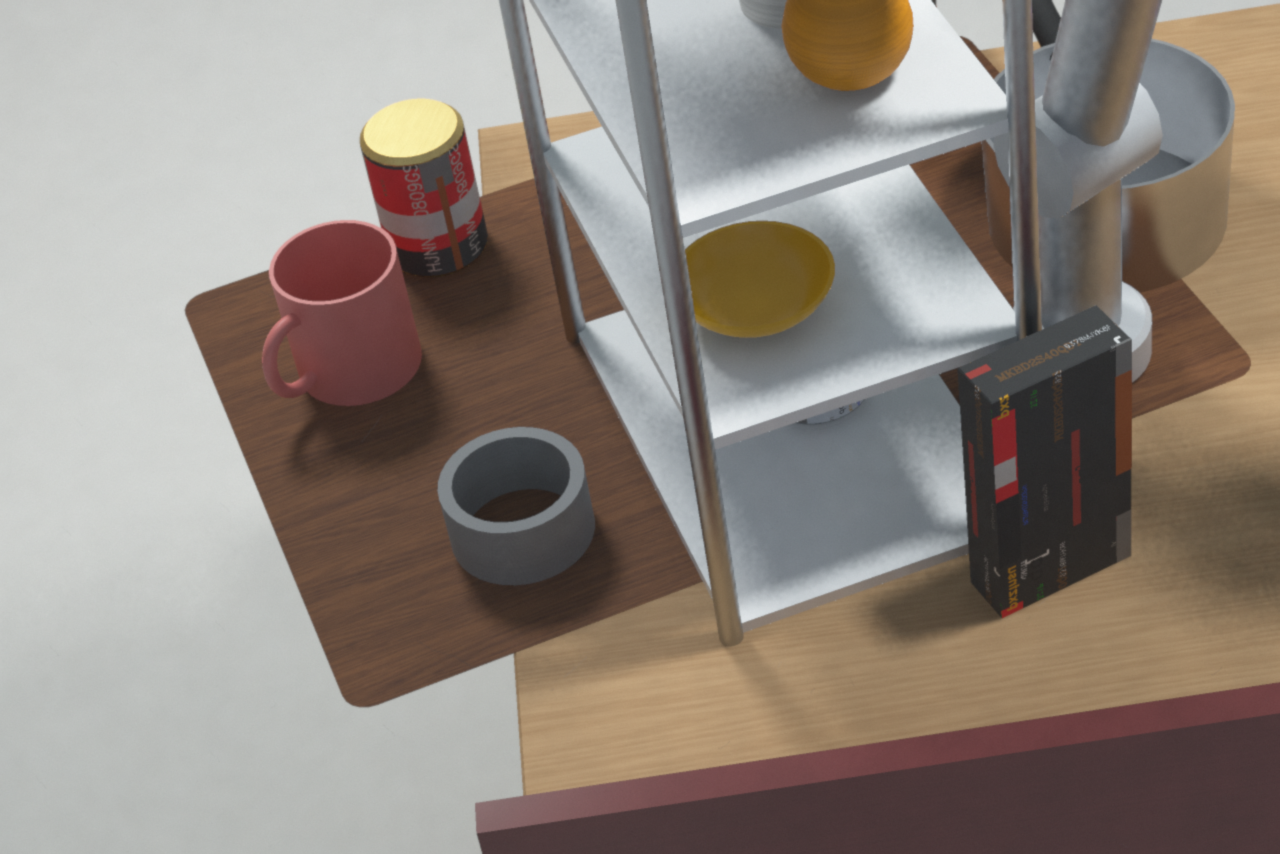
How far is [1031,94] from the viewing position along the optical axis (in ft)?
4.590

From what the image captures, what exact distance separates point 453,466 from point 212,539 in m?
0.981

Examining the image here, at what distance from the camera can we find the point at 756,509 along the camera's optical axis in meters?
1.670

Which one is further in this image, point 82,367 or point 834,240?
point 82,367

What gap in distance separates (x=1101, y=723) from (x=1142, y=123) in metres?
0.422

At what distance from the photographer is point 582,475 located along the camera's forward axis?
5.433ft

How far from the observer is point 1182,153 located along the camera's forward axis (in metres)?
1.868

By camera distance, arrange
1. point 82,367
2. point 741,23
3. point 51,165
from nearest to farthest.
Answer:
1. point 741,23
2. point 82,367
3. point 51,165

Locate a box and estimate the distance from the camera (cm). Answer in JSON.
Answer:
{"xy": [1048, 459], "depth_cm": 151.8}

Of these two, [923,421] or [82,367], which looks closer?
[923,421]

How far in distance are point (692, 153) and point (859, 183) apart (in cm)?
23.9

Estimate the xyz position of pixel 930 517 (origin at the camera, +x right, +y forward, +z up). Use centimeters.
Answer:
(18.2, 164.5, -5.7)

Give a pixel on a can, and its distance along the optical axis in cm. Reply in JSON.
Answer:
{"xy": [425, 186], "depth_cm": 182.8}

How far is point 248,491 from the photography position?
2649mm

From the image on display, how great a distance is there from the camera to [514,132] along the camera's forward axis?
200.1 cm

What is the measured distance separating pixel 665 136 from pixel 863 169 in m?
0.125

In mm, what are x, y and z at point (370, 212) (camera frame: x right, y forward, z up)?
(-302, 2948, 240)

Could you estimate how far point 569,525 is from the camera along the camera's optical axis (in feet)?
5.406

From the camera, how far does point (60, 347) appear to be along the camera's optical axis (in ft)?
9.345
